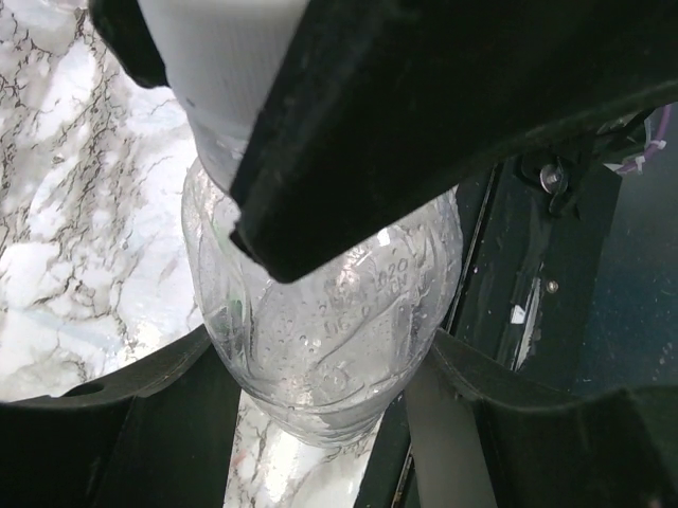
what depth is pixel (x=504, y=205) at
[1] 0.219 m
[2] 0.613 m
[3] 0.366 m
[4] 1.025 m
[3] 0.366 m
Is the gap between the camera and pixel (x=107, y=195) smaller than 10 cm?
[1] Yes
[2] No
[2] No
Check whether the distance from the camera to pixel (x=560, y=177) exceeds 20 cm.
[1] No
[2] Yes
[2] Yes
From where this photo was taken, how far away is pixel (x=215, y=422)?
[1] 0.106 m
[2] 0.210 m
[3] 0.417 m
[1] 0.106 m
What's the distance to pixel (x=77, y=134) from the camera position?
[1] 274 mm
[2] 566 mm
[1] 274 mm
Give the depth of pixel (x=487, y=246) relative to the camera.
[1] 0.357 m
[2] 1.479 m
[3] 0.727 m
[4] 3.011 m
[1] 0.357 m
